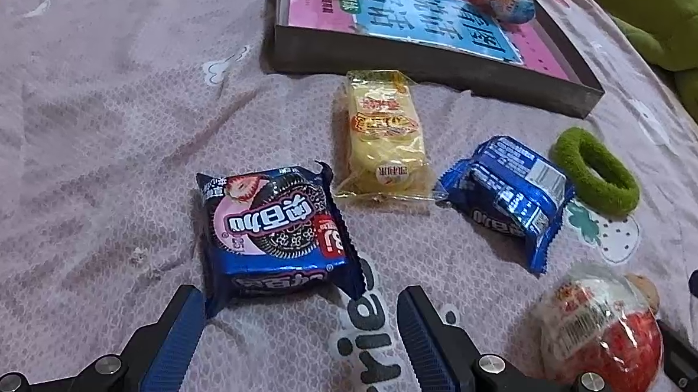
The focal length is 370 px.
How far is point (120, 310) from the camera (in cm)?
13.4
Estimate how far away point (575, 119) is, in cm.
25.9
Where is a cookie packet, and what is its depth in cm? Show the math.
Position in the image: (277, 232)
Edge pixels: (202, 244), (346, 230)
Span in pixels = √((346 − 202)² + (244 − 230)²) = 145 px
Actual span ≈ 5.9 cm
Distance = focal length × actual span / span in pixels = 370 × 5.9 / 145 = 15.1 cm
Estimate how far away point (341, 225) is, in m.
0.151
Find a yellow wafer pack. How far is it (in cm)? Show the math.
Position in the image: (383, 134)
Edge pixels: (347, 134), (423, 136)
Span in pixels = √((423 − 347)² + (136 − 134)²) = 76 px
Actual span ≈ 4.0 cm
Distance = focal length × actual span / span in pixels = 370 × 4.0 / 76 = 19.5 cm
